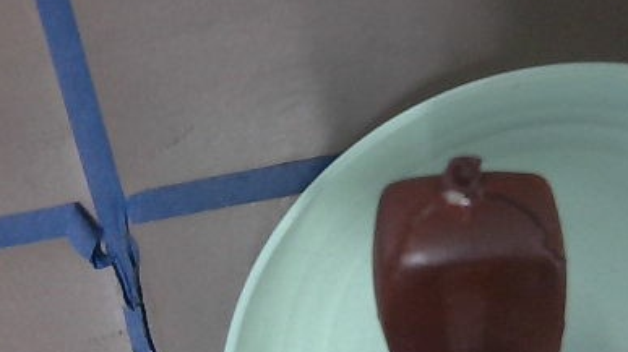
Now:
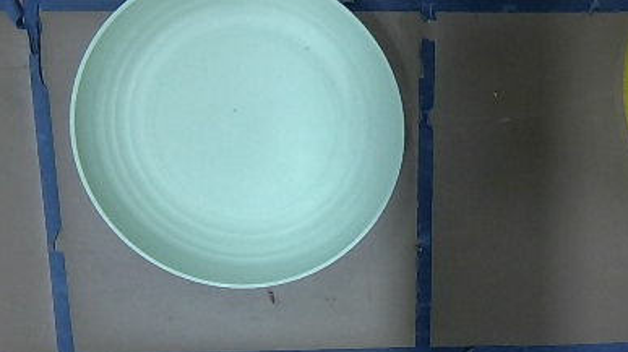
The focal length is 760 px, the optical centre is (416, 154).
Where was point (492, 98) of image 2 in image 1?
out of view
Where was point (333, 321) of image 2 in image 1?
out of view
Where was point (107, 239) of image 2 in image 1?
out of view
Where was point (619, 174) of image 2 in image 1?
out of view
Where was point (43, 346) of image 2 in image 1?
out of view
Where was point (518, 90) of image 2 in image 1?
out of view
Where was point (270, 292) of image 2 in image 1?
out of view
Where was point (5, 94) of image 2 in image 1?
out of view
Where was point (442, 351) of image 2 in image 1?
out of view
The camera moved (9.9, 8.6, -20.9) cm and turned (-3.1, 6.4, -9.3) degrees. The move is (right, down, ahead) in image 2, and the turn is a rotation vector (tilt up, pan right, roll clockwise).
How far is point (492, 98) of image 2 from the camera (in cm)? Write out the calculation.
Match in image 1: out of view, so can't triangulate
Depth ≈ 49.6 cm
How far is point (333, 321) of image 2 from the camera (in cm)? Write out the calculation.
Match in image 1: out of view, so can't triangulate
Depth ≈ 53.2 cm
